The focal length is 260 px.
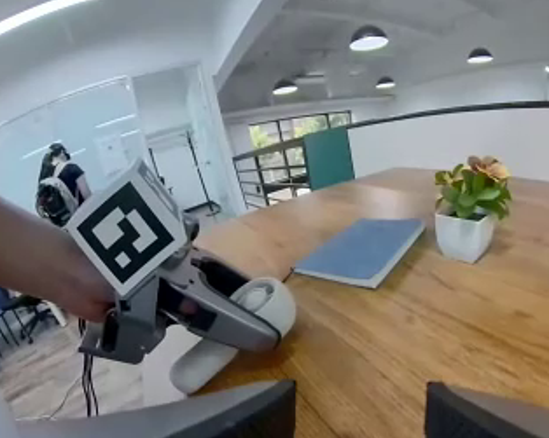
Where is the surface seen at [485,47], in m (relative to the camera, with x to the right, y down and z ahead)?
(4.053, -3.915, 3.950)

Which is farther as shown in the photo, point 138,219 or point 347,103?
point 347,103

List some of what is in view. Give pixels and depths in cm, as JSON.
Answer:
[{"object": "fan", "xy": [201, 363], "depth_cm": 22.9}]

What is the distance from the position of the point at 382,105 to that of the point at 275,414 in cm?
672.2

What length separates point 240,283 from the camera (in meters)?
0.31

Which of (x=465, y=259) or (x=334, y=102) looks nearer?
(x=465, y=259)

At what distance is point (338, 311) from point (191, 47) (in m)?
4.28

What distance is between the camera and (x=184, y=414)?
2.92 inches

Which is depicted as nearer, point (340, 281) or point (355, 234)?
point (340, 281)

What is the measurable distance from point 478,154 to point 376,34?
3183 millimetres

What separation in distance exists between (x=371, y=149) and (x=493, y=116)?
0.67 m

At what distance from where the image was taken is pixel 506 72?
3745 mm

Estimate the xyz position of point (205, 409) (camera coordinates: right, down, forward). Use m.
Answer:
(-0.027, 0.061, 0.078)

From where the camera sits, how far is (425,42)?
4.94 meters

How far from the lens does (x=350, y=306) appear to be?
0.29 metres

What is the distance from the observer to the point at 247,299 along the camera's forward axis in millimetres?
275

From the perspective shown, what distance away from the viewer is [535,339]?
0.14 m

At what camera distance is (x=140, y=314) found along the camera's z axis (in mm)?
198
